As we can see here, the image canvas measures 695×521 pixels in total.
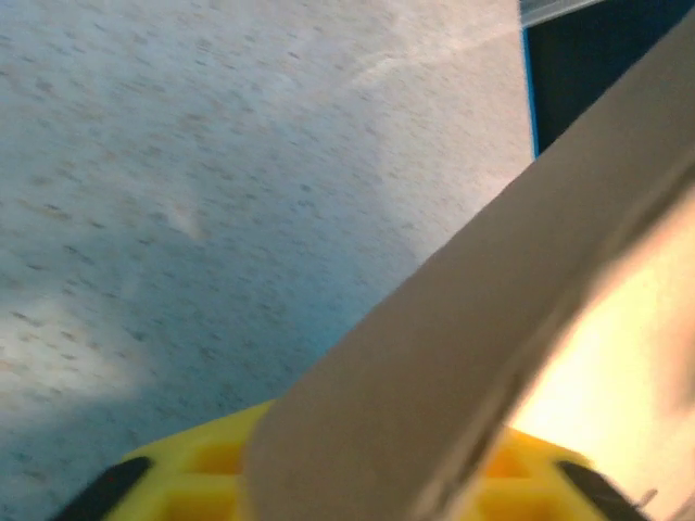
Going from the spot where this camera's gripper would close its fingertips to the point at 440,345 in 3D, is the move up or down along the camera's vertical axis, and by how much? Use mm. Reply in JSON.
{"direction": "up", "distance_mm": 22}

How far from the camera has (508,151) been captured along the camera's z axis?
1.690ft

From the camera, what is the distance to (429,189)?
33.8cm

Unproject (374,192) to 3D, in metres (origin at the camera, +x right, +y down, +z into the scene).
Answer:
(0.017, -0.044, 0.274)

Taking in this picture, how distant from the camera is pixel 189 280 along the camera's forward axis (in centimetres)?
16.6

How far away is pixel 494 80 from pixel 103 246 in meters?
0.47

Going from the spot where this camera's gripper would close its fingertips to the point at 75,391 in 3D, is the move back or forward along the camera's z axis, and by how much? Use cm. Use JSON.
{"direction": "forward", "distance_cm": 3.9}

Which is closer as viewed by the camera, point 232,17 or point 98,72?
point 98,72

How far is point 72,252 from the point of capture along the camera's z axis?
134 mm

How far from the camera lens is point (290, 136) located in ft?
0.71

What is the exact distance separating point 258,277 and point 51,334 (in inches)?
3.32

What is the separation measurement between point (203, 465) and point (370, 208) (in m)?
0.21

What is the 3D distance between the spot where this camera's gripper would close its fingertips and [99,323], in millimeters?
96

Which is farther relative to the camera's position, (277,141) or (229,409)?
(277,141)

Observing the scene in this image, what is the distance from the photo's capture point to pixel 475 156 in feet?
1.39

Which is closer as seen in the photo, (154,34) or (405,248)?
(154,34)

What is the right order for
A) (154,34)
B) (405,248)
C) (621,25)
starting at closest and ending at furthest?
(154,34), (405,248), (621,25)

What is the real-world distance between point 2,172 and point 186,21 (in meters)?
0.09

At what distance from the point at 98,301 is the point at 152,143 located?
6.1 centimetres

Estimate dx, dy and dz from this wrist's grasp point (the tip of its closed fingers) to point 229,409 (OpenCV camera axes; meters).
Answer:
(-0.051, 0.029, 0.085)

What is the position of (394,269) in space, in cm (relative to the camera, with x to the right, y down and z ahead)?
(3.2, 0.7, 28.9)

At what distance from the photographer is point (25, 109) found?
0.13 m

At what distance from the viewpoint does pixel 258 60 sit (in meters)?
0.20

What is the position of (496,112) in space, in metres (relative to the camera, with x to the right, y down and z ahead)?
(0.172, -0.170, 0.485)

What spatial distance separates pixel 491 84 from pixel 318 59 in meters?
0.31

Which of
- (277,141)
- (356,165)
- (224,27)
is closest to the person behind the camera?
(224,27)

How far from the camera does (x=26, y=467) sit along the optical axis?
12.2 cm
